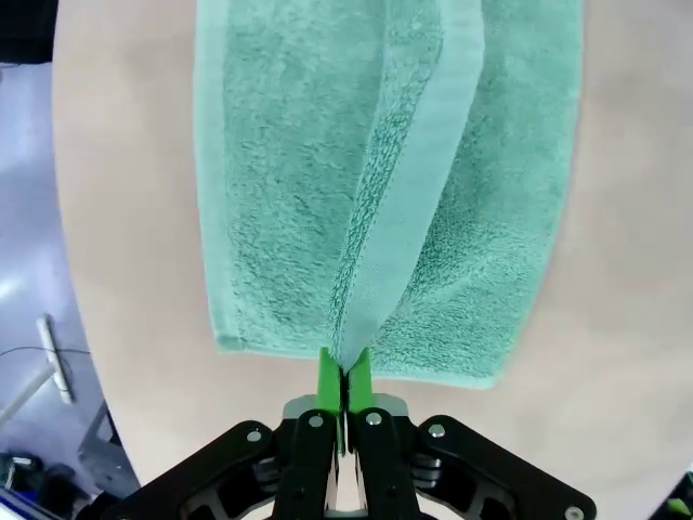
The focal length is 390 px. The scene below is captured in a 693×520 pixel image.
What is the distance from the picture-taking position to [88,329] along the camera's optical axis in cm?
25.3

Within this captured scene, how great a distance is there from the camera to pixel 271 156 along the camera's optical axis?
19.4 cm

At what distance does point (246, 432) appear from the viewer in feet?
0.33

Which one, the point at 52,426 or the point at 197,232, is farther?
the point at 52,426

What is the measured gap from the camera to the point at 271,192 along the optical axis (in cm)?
20.1

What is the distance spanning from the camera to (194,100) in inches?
7.31

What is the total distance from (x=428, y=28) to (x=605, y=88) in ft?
0.35

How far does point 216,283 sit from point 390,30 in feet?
0.55

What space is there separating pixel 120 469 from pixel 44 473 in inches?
68.58

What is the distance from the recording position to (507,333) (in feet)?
0.72

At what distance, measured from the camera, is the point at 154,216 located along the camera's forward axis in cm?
21.3

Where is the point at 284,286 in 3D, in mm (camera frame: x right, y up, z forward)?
(-34, -11, 221)

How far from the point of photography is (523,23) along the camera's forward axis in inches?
6.05

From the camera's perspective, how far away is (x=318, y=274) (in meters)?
0.22

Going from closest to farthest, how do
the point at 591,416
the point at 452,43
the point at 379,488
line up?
1. the point at 379,488
2. the point at 452,43
3. the point at 591,416

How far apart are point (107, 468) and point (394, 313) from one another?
4.658 ft

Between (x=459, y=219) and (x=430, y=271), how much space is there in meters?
0.03

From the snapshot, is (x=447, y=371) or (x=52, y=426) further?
(x=52, y=426)

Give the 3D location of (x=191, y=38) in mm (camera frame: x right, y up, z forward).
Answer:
(-81, 121, 173)

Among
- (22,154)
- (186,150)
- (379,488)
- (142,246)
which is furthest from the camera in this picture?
(22,154)

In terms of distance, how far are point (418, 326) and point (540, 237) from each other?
0.281 feet

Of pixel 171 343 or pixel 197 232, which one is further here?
pixel 171 343

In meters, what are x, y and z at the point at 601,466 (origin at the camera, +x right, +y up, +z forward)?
(0.230, -0.178, 0.266)
